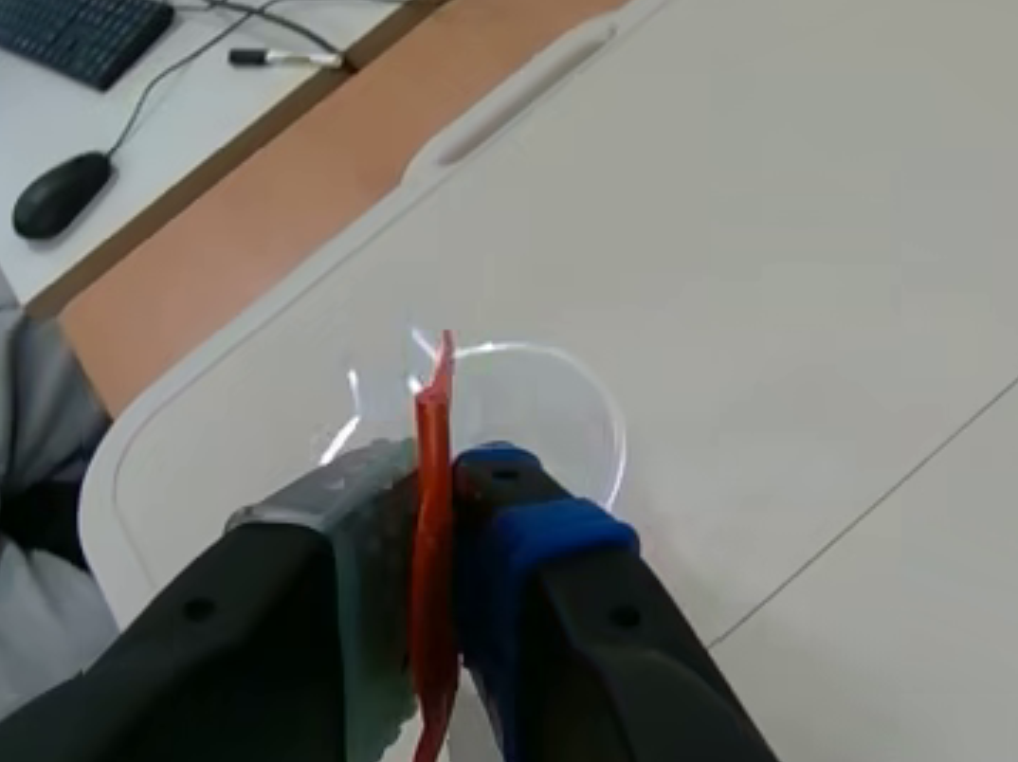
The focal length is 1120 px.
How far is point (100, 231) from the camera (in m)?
0.967
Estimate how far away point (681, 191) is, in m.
0.441
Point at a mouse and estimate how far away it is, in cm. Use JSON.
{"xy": [46, 208], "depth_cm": 98.2}
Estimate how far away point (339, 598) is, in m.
0.105
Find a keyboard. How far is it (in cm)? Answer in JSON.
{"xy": [78, 27], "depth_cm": 116.6}
